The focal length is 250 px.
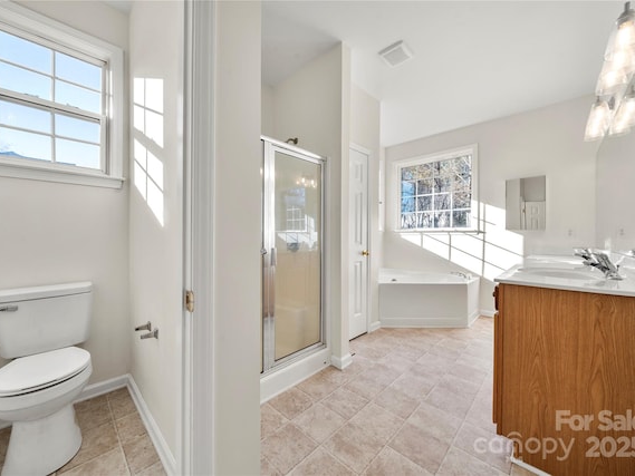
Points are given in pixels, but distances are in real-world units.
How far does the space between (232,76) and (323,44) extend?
1753 mm

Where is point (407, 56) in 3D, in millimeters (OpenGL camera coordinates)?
(796, 1607, -2258)

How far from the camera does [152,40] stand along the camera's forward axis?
1.41m

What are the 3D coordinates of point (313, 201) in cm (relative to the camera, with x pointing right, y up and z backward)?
(-4, 33, -226)

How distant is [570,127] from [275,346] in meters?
4.06

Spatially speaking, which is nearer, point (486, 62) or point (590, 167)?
point (486, 62)

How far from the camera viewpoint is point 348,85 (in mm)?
2241

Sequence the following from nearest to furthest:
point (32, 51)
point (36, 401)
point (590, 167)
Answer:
point (36, 401), point (32, 51), point (590, 167)

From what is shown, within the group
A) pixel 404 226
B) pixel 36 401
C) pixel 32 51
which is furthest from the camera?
pixel 404 226

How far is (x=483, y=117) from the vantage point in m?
3.47

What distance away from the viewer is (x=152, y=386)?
1419 mm

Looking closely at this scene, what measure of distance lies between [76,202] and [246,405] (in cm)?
180

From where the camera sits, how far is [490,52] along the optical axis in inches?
87.6

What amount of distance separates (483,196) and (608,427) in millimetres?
3121

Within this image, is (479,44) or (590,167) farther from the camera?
(590,167)

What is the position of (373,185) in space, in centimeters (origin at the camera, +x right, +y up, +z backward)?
(64, 61, -296)

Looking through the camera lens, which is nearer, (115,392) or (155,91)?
(155,91)

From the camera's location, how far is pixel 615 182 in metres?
2.10

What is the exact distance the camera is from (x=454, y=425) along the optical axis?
1.52m

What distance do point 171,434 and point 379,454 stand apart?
104 cm

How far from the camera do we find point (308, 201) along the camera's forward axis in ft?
7.32

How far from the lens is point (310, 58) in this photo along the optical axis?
2377 millimetres

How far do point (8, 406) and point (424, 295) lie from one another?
3.34m
